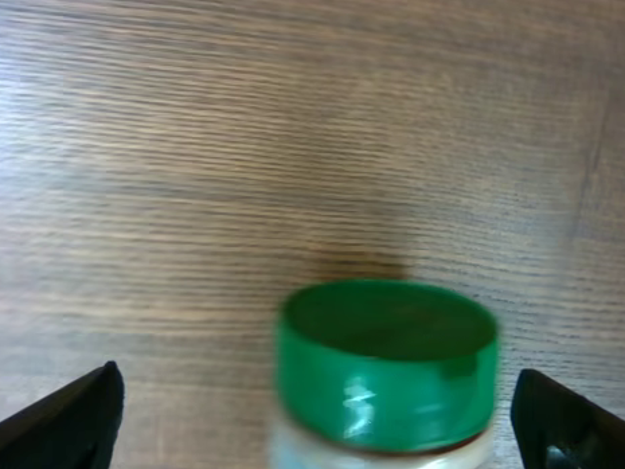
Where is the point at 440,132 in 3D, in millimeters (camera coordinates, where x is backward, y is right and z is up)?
(-157, 46, 37)

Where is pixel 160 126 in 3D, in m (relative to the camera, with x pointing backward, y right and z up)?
(-0.147, -0.051, 0.036)

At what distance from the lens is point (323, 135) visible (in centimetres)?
15.3

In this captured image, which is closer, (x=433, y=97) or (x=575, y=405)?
(x=575, y=405)

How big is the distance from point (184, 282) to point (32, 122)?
7.3cm

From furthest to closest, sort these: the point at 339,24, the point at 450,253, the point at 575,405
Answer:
the point at 450,253 > the point at 339,24 > the point at 575,405

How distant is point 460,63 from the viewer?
0.152 m

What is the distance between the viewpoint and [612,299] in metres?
0.177

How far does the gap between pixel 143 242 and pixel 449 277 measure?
0.376 feet

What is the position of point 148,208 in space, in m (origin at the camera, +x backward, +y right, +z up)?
(-0.153, -0.057, 0.009)

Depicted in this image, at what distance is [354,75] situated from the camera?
15.0 cm

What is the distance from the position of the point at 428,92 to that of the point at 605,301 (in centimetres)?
11.4

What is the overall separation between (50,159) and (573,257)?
0.646ft

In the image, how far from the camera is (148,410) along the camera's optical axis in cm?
16.8

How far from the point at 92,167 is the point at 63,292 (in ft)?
0.152

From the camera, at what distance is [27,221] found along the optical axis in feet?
0.491

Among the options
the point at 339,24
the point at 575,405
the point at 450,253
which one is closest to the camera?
the point at 575,405

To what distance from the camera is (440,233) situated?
0.539 ft

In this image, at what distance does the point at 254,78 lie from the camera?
0.482 ft

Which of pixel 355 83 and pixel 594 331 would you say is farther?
pixel 594 331

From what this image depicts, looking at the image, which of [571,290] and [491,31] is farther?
[571,290]

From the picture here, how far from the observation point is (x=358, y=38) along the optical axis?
0.147 meters

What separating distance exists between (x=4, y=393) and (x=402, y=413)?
146 millimetres
